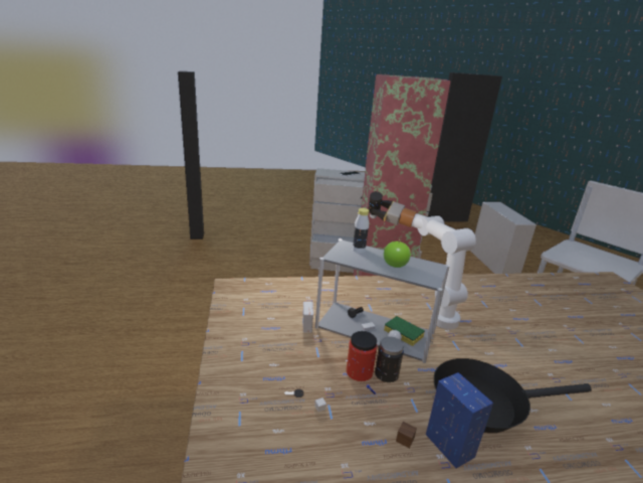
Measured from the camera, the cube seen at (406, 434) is 3ft away.
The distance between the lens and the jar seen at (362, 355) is 3ft.
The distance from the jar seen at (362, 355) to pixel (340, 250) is 1ft.
